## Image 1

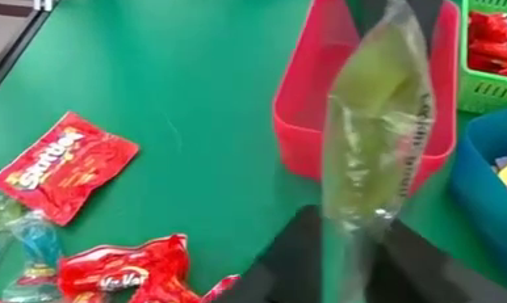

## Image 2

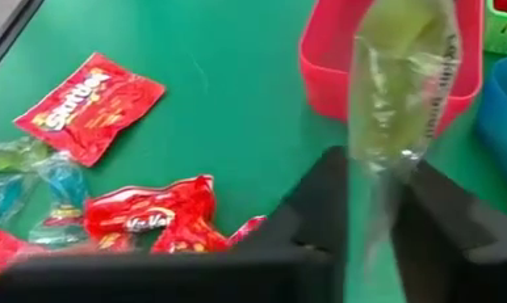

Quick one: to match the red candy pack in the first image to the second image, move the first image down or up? Up
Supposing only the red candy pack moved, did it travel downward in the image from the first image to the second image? No
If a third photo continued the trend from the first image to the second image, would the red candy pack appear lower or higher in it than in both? Higher
